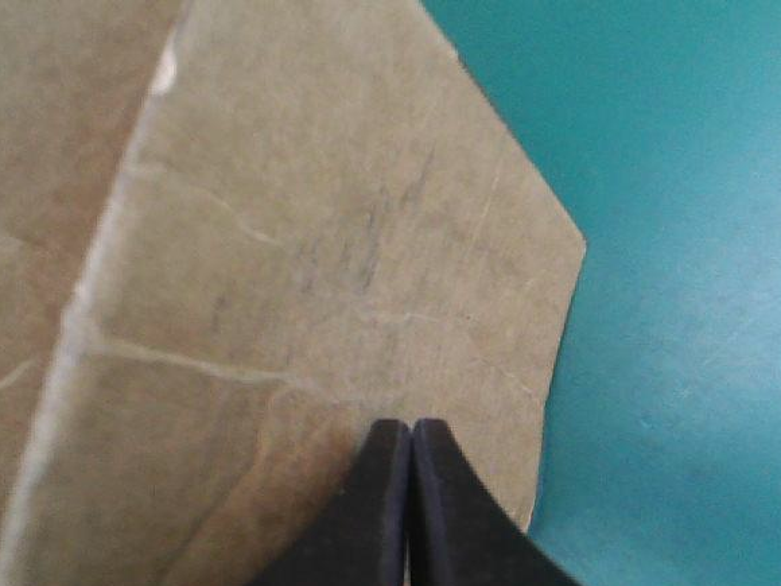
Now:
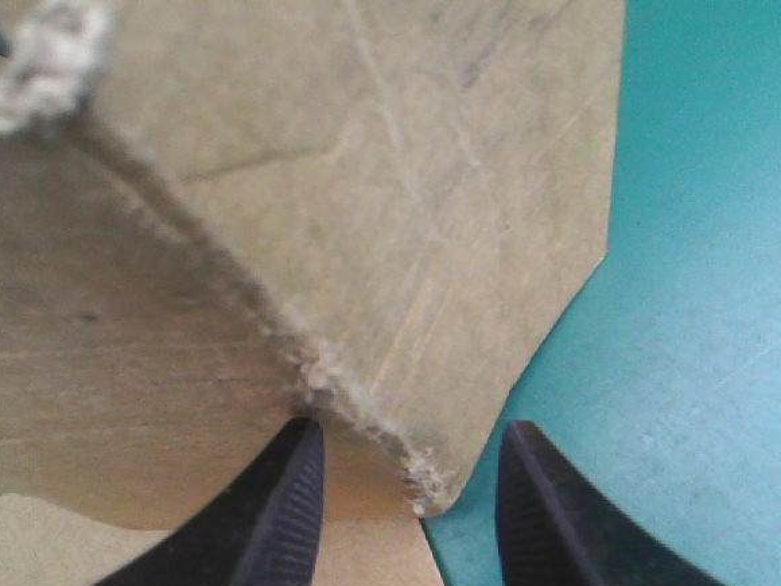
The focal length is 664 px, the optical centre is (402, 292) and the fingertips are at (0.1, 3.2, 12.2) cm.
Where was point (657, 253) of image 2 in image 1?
[633, 237]
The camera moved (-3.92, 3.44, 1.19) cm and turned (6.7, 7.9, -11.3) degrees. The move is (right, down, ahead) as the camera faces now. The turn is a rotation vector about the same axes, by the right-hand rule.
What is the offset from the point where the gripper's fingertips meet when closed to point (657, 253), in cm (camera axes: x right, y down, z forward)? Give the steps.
Match in image 1: (633, 237)
Lens distortion: small
With the camera's turn undone = (633, 237) rotated by (-6.7, -7.9, 11.3) degrees = (534, 351)
Parallax in x = 534 − 657 = -123 px
Pixels from centre = 534 − 402 = 132 px
Depth = (focal length × move right − pixels from centre × move ahead) ÷ parallax = (664 × (-3.92) − 132 × 1.19) ÷ (-123) = (-2602.88 − 157.08) ÷ (-123) = -2759.96 ÷ (-123) = 22.4 cm
Right of the camera = (x − centre x) × depth ÷ focal length = (657 − 402) × 22.4 ÷ 664 = 8.6 cm
Down from the camera = (y − centre y) × depth ÷ focal length = (253 − 292) × 22.4 ÷ 664 = -1.3 cm
Offset = (right, down, depth) − fingertips = (8.6, -1.3, 22.4) − (0.1, 3.2, 12.2) = (8.5, -4.5, 10.2) cm
Would the fingertips close on that exact spot? no
